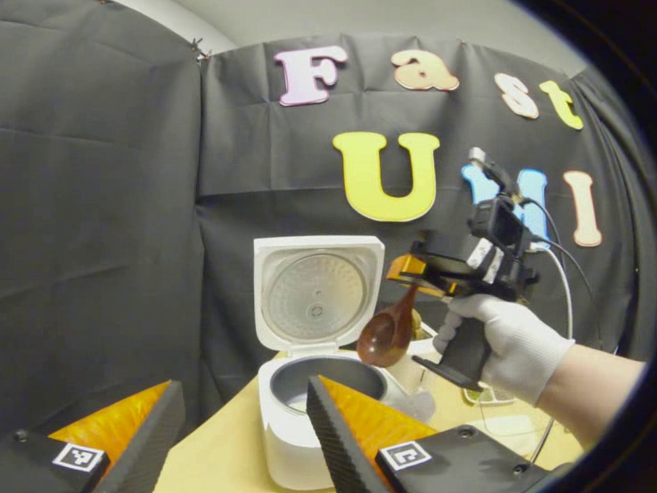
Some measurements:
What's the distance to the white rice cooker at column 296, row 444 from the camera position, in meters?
0.285 meters

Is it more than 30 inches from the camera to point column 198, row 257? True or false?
true

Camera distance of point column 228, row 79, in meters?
1.028 meters

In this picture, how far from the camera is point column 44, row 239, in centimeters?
41.1 centimeters

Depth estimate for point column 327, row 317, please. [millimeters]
617 millimeters

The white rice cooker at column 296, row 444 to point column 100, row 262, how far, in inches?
27.4 inches

